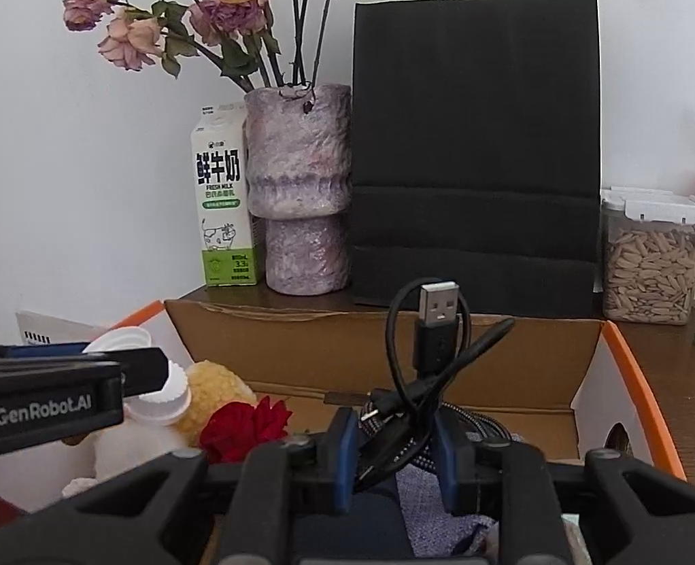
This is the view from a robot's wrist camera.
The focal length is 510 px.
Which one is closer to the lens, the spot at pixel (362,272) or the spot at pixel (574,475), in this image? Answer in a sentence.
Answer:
Between the spot at pixel (362,272) and the spot at pixel (574,475), the one more in the foreground is the spot at pixel (574,475).
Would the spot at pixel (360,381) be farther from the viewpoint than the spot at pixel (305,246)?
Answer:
No
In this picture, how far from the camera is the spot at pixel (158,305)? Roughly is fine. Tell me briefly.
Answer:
The depth of the spot at pixel (158,305) is 377 mm.
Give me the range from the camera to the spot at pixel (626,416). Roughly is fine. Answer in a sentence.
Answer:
The scene depth at the spot at pixel (626,416) is 216 mm.
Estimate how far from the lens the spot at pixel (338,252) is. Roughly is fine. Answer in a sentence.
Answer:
The scene depth at the spot at pixel (338,252) is 598 mm.
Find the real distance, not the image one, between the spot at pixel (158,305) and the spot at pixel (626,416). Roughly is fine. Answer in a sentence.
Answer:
The real-world distance between the spot at pixel (158,305) and the spot at pixel (626,416) is approximately 330 mm.
